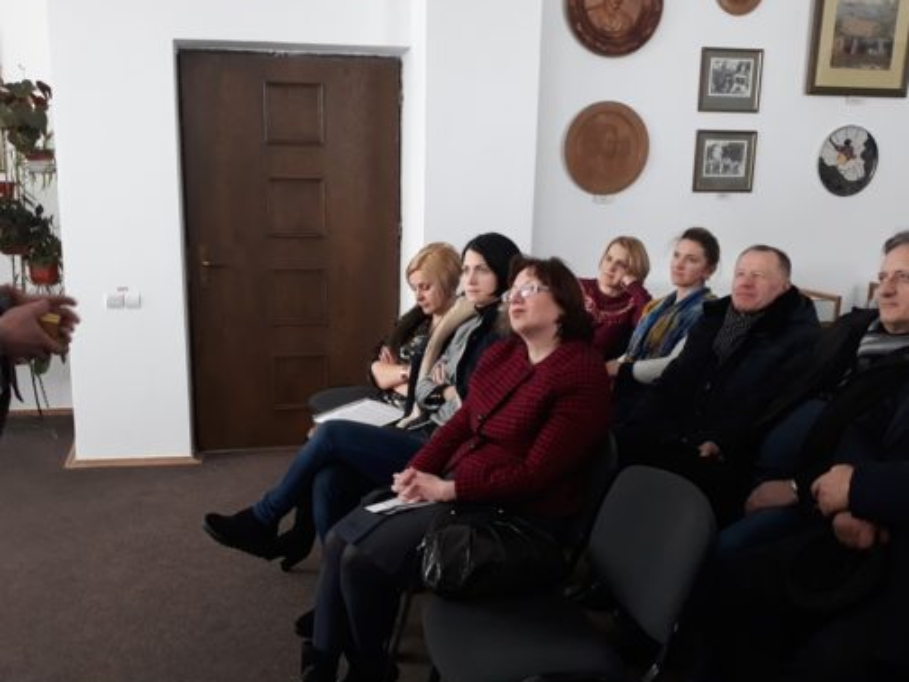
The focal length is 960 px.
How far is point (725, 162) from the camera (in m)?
5.46
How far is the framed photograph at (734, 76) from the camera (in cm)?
537.1
